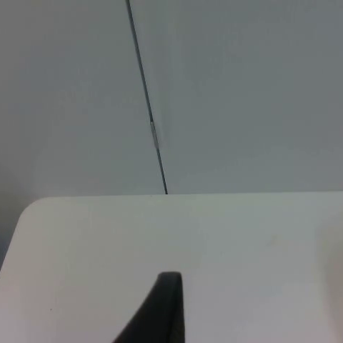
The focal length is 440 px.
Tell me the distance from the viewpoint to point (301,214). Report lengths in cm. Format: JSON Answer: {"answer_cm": 60}
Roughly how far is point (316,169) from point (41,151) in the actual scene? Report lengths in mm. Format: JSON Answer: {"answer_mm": 373}
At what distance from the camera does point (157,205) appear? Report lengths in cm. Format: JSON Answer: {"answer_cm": 64}
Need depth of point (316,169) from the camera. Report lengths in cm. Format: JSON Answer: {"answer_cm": 59}
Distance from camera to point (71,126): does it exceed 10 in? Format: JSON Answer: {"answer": true}
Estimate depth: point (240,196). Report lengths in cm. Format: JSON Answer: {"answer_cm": 64}
